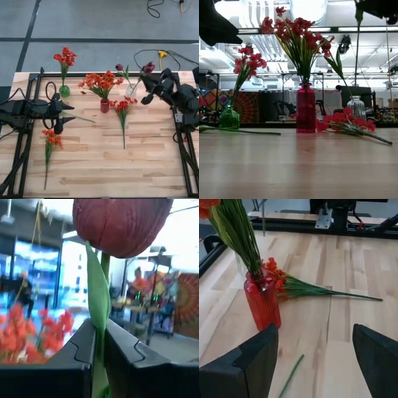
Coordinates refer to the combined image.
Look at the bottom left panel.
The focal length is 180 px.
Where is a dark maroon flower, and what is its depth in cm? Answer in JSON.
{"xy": [121, 221], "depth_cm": 9.3}
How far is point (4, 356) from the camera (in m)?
0.26
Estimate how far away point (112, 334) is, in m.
0.08
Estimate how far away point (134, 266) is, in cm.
463.0
